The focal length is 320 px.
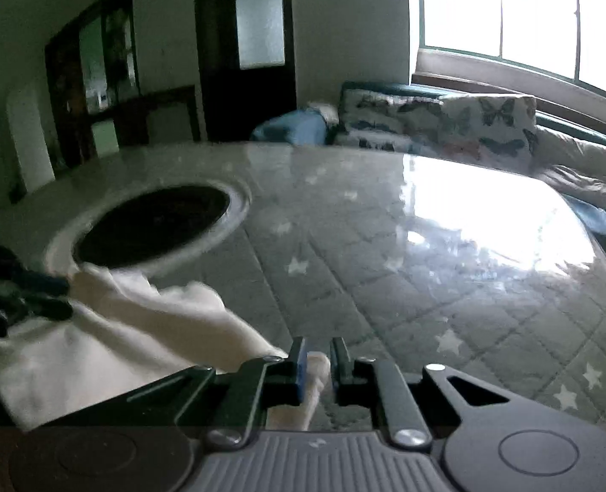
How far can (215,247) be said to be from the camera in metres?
0.331

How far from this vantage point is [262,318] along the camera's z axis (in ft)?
0.789

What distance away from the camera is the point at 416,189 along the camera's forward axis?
43.6cm

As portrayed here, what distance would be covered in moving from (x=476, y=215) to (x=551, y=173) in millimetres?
1477

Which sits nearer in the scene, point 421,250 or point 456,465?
point 456,465

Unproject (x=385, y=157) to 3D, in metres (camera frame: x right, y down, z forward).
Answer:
(0.155, -0.170, 0.567)

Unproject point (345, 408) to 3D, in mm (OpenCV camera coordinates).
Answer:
(25, 97, 169)

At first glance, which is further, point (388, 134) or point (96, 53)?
point (96, 53)

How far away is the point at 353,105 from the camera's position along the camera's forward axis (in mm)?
1745

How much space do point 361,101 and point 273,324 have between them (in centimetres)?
178.5

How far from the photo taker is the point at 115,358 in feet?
0.557

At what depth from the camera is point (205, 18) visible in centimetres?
201.9

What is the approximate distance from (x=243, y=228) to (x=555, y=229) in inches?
16.69

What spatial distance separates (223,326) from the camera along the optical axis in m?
0.183

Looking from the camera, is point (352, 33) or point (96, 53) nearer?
point (352, 33)

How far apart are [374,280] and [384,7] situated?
6.760ft

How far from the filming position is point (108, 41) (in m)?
2.489

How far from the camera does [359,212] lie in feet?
1.244

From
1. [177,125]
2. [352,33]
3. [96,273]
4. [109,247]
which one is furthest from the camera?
[177,125]

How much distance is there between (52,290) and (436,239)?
0.397 metres

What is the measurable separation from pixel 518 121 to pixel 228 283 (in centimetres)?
180.9

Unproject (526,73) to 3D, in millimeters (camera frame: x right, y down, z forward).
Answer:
(1681, -1382, 1690)

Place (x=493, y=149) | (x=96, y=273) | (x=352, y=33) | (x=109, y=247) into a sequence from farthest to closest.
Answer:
(x=352, y=33) > (x=493, y=149) > (x=109, y=247) > (x=96, y=273)
